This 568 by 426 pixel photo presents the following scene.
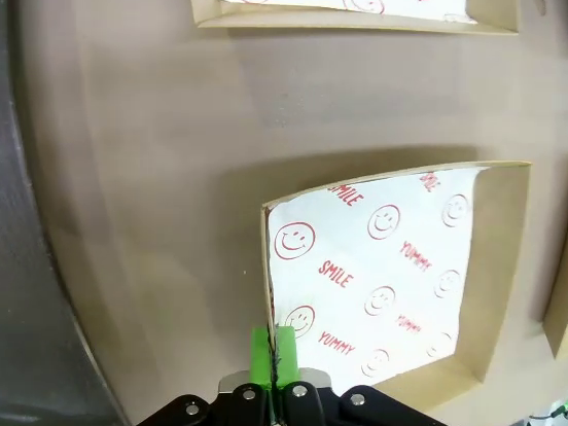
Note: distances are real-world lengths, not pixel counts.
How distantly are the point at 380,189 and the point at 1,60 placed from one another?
18.3 cm

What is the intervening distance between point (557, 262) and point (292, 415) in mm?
230

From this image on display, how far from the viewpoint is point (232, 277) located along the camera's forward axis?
6.97 inches

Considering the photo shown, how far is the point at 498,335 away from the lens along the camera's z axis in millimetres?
181

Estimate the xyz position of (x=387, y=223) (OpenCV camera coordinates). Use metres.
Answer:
(0.048, 0.005, 0.170)

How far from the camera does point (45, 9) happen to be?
12.2 cm

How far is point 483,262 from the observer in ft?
0.60

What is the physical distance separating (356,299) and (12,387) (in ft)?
0.73

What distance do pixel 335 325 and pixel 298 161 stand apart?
0.278 ft

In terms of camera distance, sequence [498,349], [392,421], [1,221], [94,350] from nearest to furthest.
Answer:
[392,421]
[1,221]
[94,350]
[498,349]

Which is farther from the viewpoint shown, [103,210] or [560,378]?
[560,378]

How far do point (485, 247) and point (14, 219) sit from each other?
9.40 inches

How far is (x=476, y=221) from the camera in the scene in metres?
0.18

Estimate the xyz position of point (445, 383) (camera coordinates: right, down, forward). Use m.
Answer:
(0.100, 0.104, 0.200)

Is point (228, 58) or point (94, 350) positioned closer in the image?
point (228, 58)

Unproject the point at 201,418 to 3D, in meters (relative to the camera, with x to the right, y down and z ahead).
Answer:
(-0.021, 0.052, 0.083)

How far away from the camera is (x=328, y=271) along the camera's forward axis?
0.17 m

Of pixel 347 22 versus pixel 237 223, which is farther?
pixel 237 223

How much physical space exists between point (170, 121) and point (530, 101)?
0.615 feet

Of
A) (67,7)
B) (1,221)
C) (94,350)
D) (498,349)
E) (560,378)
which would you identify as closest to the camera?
(67,7)

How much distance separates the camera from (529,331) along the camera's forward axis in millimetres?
231

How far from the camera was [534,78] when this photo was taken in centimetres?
16.7

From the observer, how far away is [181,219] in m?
0.16
